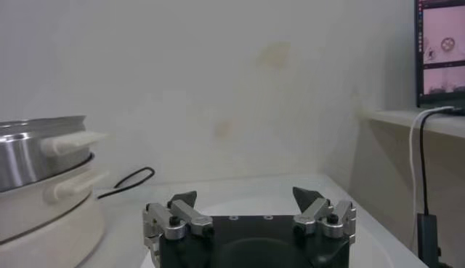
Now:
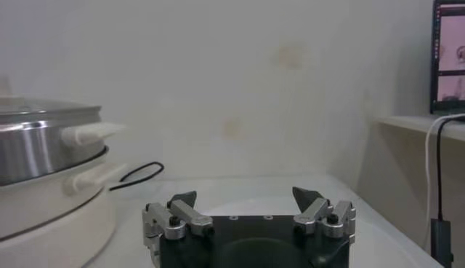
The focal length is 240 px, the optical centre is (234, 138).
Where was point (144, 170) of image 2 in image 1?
[137, 175]
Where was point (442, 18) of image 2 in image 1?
[424, 11]
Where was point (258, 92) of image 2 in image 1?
[245, 93]
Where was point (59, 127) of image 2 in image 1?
[39, 138]
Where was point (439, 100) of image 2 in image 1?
[425, 93]
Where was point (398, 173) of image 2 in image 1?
[391, 168]
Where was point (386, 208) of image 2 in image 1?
[380, 204]
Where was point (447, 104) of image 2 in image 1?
[433, 97]
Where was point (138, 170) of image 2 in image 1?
[131, 176]
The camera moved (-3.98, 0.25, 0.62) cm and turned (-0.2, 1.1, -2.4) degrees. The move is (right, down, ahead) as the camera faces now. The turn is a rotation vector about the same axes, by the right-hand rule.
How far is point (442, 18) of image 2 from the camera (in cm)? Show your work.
In image 1: (424, 11)
Lens distortion: small
With the camera's turn undone = (424, 11) rotated by (0.2, -1.1, 2.4) degrees = (422, 20)
Parallax in x = 422 - 442 = -20 px
Pixels from centre = 422 - 234 = 188 px
Depth = (focal length · move right - pixels from centre · move ahead) / parallax = (240 · (-3.98) - 188 · 0.62) / (-20) = (-955.2 - 116.56) / (-20) = -1071.76 / (-20) = 53.6 cm
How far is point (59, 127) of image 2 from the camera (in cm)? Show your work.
In image 1: (39, 138)
Lens distortion: small
With the camera's turn undone = (39, 138) rotated by (0.2, -1.1, 2.4) degrees = (31, 129)
Parallax in x = 31 - 59 = -28 px
Pixels from centre = 31 - 234 = -203 px
Depth = (focal length · move right - pixels from centre · move ahead) / parallax = (240 · (-3.98) - (-203) · 0.62) / (-28) = (-955.2 - (-125.86)) / (-28) = -829.34 / (-28) = 29.6 cm
